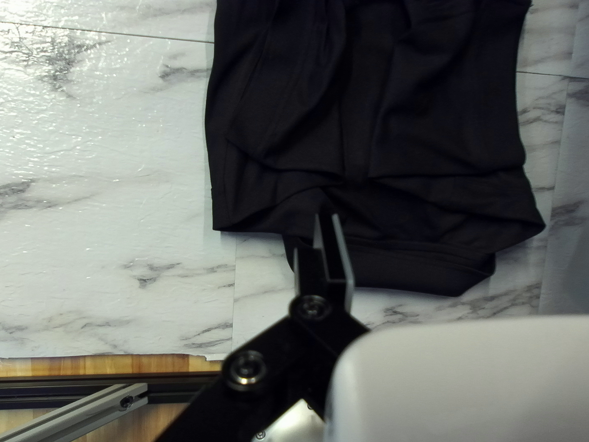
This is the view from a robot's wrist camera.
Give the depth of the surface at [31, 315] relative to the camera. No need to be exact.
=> Maybe 14 in.
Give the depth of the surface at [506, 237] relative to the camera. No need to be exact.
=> Maybe 16 in.
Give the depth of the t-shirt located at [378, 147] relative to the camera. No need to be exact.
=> Maybe 15 in.
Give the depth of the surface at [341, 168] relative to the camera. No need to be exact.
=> Maybe 15 in.
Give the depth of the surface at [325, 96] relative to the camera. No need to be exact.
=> Maybe 14 in.
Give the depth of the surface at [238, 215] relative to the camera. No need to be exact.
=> Maybe 14 in.
